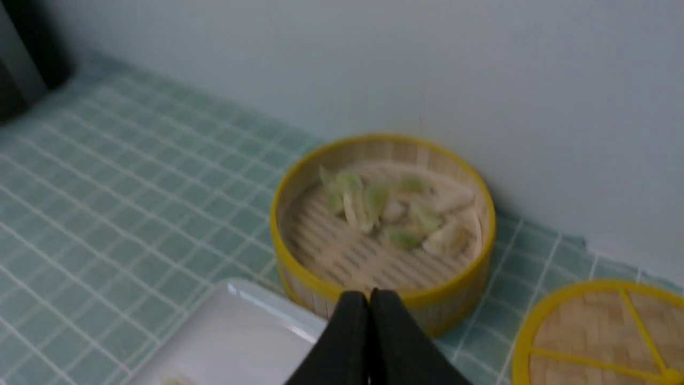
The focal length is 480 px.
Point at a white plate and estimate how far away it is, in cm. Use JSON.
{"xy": [241, 344], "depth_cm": 51.4}
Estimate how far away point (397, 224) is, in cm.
58.9
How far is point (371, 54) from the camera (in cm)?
61.1
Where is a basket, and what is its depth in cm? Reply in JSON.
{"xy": [333, 260], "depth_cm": 56.4}
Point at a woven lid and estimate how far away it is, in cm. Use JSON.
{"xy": [601, 338], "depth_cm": 48.1}
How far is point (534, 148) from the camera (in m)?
0.569
